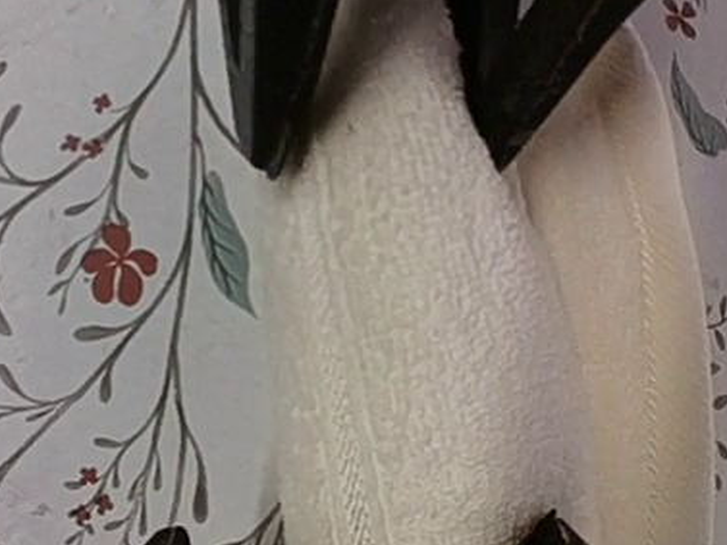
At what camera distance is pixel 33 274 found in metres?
0.120

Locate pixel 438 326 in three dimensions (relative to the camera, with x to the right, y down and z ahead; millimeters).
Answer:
(11, 8, 92)

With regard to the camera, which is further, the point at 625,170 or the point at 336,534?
the point at 625,170

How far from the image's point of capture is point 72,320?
0.396 feet

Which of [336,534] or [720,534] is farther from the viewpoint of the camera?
[720,534]

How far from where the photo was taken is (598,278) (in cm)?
13.2

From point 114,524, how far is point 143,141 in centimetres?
7.8

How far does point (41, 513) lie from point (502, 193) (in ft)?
0.351

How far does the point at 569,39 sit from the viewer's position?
0.086 m

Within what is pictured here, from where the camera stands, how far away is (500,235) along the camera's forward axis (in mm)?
97

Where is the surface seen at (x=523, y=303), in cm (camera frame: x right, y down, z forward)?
(2.4, 0.5, 9.6)

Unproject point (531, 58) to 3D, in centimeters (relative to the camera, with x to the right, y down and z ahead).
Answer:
(2.6, -3.2, 9.3)

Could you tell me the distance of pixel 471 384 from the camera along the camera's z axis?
0.091m

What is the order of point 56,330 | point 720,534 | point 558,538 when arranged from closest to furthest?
1. point 558,538
2. point 56,330
3. point 720,534

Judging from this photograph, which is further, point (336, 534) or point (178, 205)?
point (178, 205)

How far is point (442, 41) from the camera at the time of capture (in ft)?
0.348

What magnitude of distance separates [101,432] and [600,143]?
0.393ft

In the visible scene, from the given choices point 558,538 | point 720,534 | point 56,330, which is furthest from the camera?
point 720,534

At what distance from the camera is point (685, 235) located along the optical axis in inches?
5.40

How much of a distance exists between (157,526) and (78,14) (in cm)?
10.9

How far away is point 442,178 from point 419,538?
5.2 cm

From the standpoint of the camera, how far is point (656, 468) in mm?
130

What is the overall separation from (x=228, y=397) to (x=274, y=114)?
6.2cm
